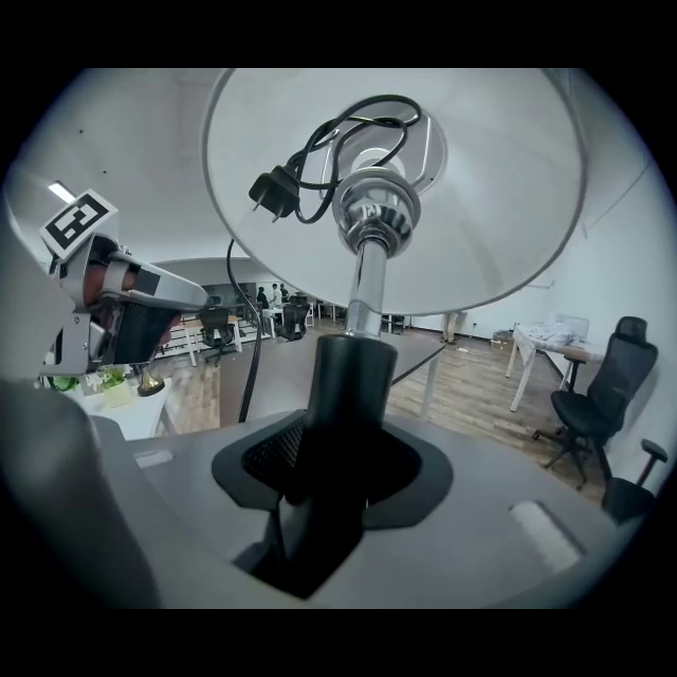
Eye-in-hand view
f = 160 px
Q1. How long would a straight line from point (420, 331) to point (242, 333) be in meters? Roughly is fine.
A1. 4.7

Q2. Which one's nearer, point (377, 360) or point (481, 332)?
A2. point (377, 360)

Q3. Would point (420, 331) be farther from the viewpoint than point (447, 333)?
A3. Yep

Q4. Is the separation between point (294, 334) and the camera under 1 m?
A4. Nope

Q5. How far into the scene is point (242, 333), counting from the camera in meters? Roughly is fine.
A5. 3.8

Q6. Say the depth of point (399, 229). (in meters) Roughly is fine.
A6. 0.1

